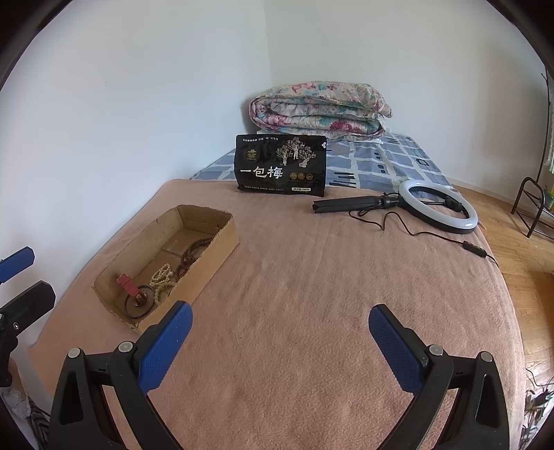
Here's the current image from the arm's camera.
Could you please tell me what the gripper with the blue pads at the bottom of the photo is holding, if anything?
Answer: It is not holding anything.
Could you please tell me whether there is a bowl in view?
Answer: No, there isn't one.
Give the depth of the box at (215, 256) relative to the camera. Report lengths in cm.
Answer: Depth: 33.8 cm.
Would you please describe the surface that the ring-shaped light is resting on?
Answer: A pinkish-beige fabric cover.
